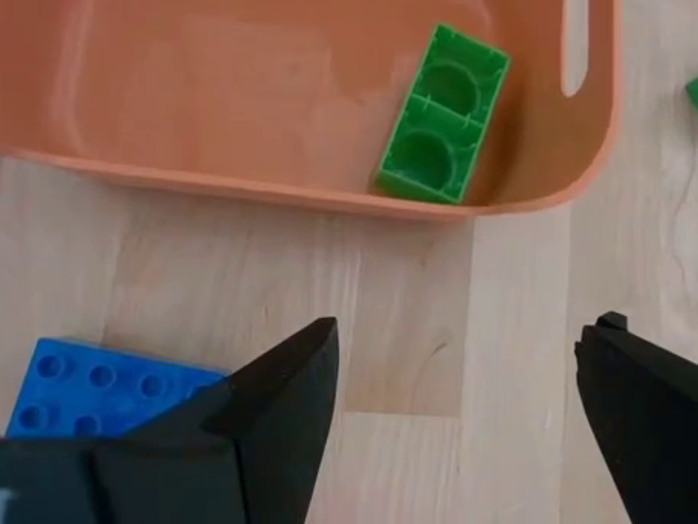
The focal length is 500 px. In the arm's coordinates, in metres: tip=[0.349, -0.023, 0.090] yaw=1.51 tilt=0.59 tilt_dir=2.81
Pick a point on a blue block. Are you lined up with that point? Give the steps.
Blue block: pixel (96, 387)
Going straight down, the gripper lands at: (388, 343)
Offset right in the picture ≈ -0.098 m
Offset up in the picture ≈ -0.015 m
Picture right, in the arm's axes = (cos(yaw), sin(yaw)) = (cos(1.51), sin(1.51)) = (0.061, 0.998)
Picture up, in the arm's axes = (-sin(yaw), cos(yaw)) = (-0.998, 0.061)
Move = offset right · picture right + offset up · picture up = -0.098 · (0.061, 0.998) + (-0.015) · (-0.998, 0.061) = (0.009, -0.099) m
Target = tip + move = (0.349, -0.023) + (0.009, -0.099) = (0.358, -0.122) m
Distance to move = √(0.009² + (-0.099)²) = 0.099 m
Lined up (within 0.02 m)? 0.099 ≥ 0.02, so no
